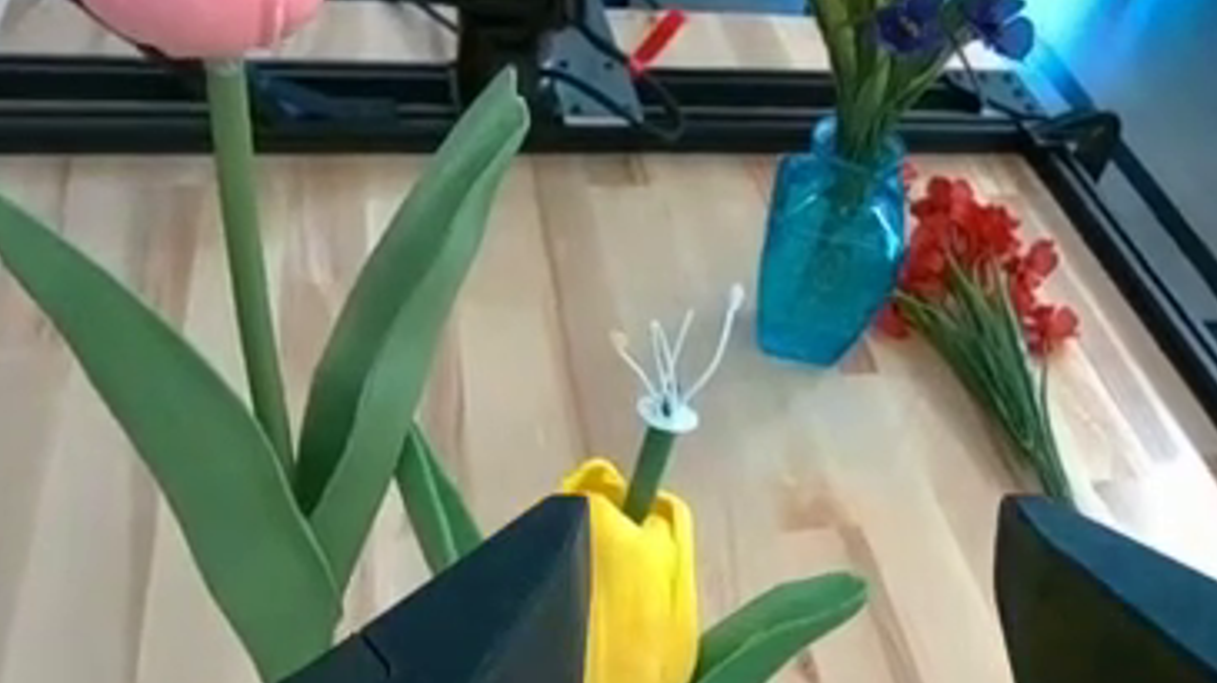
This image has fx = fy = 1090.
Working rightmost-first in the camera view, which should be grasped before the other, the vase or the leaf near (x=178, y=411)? The vase
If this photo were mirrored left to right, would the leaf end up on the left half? No
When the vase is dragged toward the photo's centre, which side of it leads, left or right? Left
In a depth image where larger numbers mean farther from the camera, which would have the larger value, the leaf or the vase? The vase
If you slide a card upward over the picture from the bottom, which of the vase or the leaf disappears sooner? The leaf
